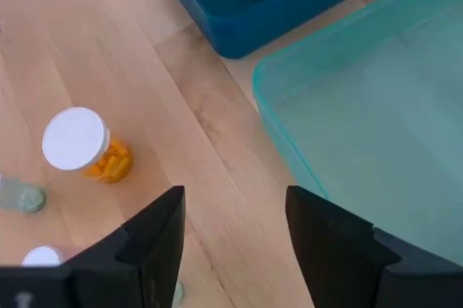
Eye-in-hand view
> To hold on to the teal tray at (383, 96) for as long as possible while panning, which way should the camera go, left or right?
Right.
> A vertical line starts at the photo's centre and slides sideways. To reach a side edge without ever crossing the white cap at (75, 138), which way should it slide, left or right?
Right.
